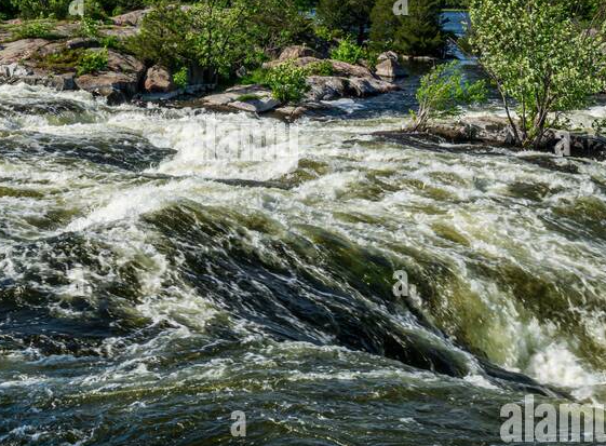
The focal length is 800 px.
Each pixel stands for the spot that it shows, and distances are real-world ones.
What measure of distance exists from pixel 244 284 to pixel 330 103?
2960 centimetres

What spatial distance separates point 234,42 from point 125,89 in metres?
7.90

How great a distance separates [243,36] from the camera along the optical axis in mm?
43962

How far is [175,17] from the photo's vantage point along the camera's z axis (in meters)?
43.8

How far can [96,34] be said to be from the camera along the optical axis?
4760 centimetres

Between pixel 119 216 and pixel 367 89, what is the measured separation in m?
33.7

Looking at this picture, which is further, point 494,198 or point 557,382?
point 494,198

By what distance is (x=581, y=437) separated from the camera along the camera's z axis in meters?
9.31

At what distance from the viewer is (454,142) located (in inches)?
1145

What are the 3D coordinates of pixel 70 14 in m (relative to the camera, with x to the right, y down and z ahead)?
(-18.96, -17.00, 63.36)

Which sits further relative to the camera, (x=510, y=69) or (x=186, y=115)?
(x=186, y=115)

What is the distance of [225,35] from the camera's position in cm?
4332

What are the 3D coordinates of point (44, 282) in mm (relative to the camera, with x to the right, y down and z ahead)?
(-3964, 907, 12019)

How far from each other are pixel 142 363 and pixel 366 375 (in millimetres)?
2896

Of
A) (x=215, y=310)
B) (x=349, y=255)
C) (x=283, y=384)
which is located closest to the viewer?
(x=283, y=384)

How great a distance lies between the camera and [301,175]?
820 inches

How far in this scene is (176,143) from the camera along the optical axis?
26.5 metres

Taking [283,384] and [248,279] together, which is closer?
[283,384]

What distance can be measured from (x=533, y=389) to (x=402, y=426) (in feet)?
12.0

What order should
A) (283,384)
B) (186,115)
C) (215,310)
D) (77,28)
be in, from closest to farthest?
(283,384) → (215,310) → (186,115) → (77,28)

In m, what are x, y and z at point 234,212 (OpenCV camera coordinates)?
(-1.32, -0.21, 15.23)

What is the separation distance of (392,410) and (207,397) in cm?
215

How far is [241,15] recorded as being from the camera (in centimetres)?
4394
